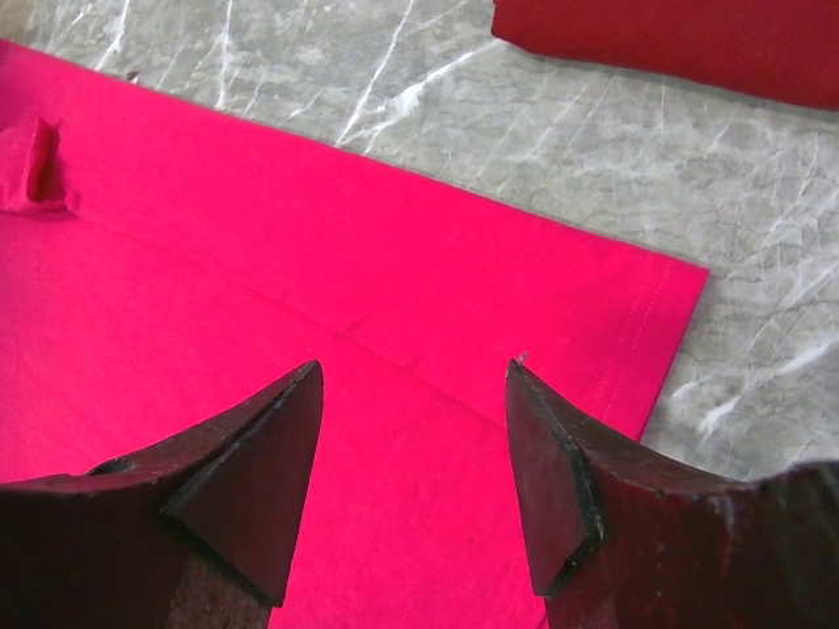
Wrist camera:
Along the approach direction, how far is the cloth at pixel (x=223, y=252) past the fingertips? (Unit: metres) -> 0.153 m
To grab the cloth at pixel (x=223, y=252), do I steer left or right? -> left
